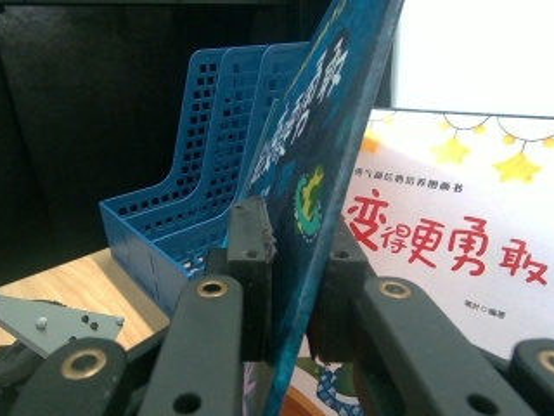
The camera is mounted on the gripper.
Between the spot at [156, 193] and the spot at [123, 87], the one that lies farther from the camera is the spot at [123, 87].
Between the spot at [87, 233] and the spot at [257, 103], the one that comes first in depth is the spot at [257, 103].
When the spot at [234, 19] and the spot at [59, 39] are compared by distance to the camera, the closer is the spot at [59, 39].
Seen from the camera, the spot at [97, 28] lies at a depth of 110 cm.
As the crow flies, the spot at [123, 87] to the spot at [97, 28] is 18 cm.
